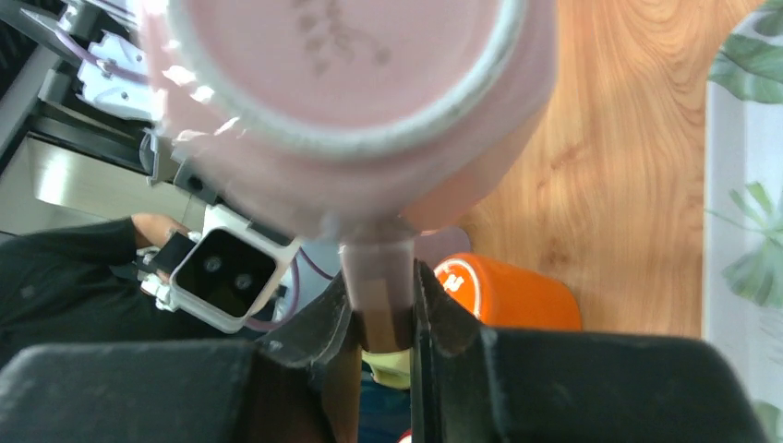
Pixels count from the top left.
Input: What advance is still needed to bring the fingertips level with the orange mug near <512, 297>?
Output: 4 cm.
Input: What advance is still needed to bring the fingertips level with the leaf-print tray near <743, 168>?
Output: 8 cm.
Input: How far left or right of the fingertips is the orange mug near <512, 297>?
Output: Right: 9 cm.
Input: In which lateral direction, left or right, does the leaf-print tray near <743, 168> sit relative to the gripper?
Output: Right.
